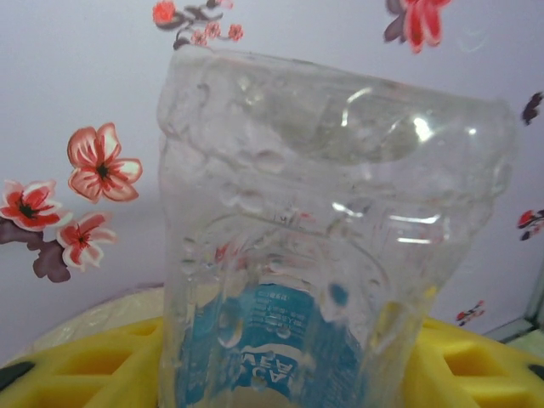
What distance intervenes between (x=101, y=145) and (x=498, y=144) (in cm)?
47.2

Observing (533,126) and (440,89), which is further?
(533,126)

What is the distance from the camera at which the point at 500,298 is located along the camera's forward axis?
59.9 cm

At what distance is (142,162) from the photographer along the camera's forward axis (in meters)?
0.290

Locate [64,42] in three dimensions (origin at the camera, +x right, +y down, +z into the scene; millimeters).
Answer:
(-149, -116, 237)

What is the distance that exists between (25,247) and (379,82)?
0.365 meters

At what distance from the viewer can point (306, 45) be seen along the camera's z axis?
301mm

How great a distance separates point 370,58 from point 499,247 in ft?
1.329

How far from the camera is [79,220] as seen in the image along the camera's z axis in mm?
288

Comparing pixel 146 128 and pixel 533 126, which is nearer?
pixel 146 128

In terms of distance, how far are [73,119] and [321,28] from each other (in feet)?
0.734

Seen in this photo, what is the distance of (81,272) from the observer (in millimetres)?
306

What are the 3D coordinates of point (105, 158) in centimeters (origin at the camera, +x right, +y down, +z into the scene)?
(-13.9, -3.8, 27.8)

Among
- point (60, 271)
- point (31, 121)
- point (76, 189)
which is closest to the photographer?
point (31, 121)

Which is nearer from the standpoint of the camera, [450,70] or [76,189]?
[76,189]

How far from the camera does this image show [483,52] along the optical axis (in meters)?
0.373

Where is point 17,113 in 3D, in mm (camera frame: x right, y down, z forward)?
(-187, -66, 243)

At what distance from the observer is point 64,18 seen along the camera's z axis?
23.2 cm

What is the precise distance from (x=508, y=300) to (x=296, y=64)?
1.971 feet

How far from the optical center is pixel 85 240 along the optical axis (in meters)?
0.297

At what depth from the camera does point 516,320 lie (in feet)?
2.116

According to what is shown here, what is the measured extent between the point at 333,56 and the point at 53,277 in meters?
0.328

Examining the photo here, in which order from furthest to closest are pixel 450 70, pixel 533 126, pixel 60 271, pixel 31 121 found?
pixel 533 126, pixel 450 70, pixel 60 271, pixel 31 121
